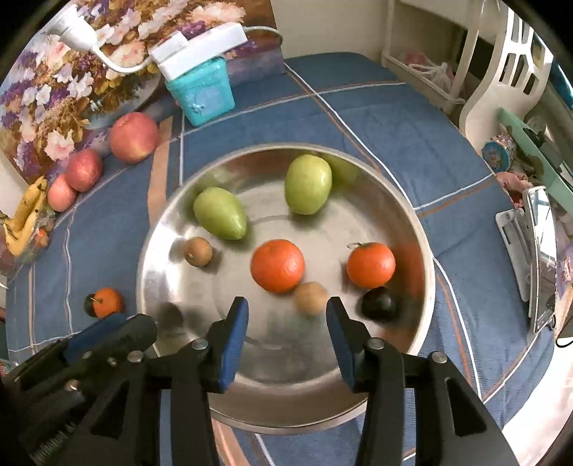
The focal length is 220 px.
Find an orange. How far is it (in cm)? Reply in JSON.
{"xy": [277, 262], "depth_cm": 14.2}
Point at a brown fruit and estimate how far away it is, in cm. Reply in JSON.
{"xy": [197, 251], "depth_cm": 16.4}
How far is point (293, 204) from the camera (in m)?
0.17
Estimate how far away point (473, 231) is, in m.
0.16
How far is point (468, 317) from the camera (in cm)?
13.6
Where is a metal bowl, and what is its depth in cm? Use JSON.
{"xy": [287, 387], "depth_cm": 13.8}
